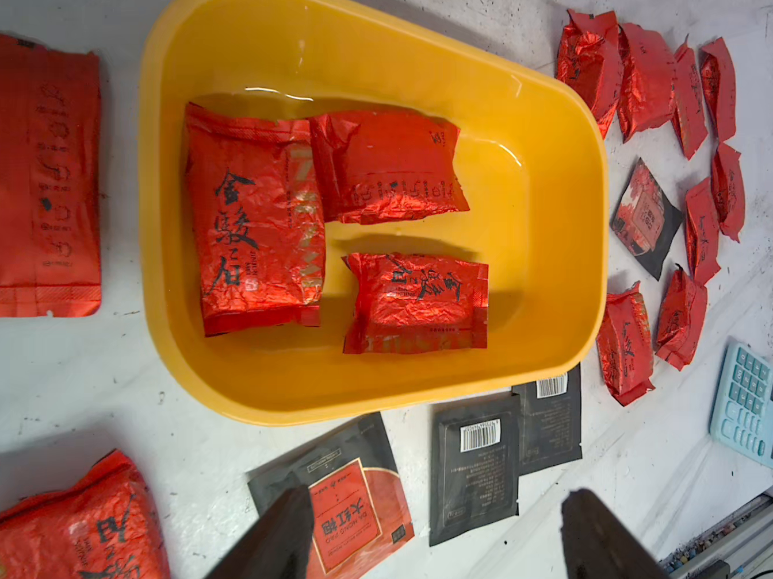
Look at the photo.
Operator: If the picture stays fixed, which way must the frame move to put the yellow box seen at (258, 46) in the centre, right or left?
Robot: left
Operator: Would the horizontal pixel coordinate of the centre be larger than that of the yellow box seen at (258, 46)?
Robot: yes
